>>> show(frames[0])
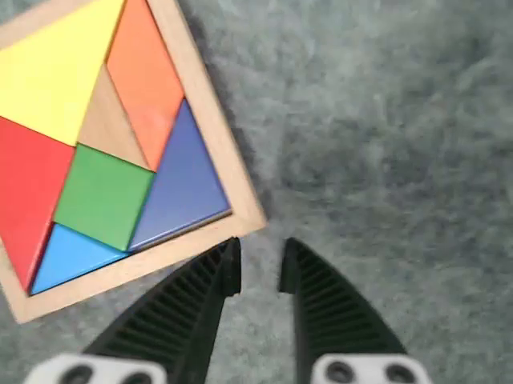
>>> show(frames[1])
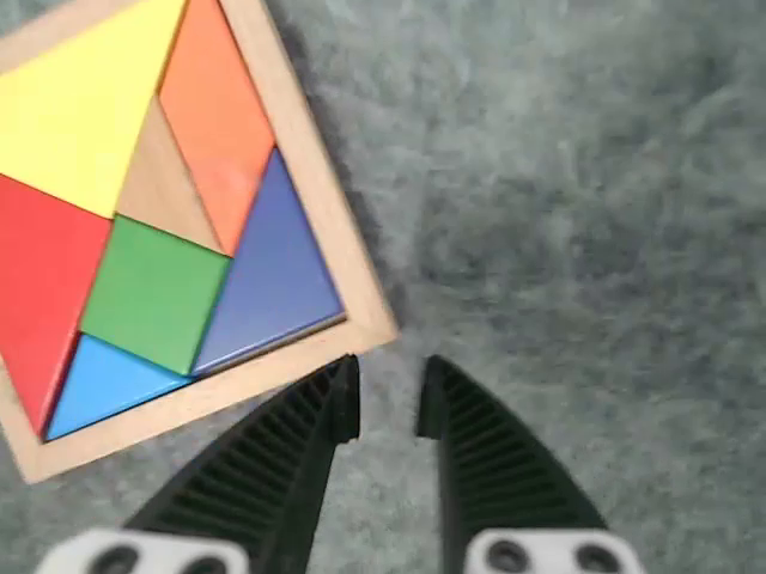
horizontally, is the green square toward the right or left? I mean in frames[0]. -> Left.
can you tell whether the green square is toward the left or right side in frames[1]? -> Left.
